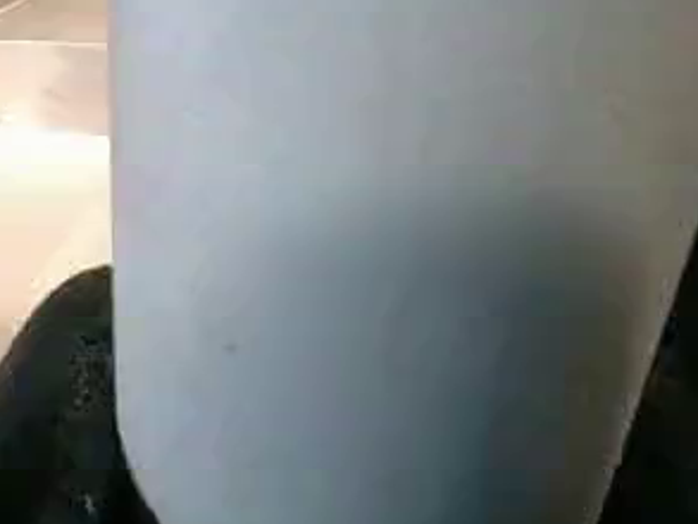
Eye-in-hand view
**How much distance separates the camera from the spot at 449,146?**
5.2 cm.

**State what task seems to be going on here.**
A gripper seems to be holding or closing in on an object, but the exact task isn't clear.

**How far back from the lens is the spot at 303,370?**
6.0 cm.

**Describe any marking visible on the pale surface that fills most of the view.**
It is mostly smooth and plain, with one small dark speck toward the lower left.

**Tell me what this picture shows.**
A blurry close-up of a smooth, whitish-grey object with a soft shadow on it, with dark shapes at the lower left and right edges and a brightly lit beige area at the upper left.

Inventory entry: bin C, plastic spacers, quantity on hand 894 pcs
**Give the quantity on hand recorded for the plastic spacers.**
894 pcs

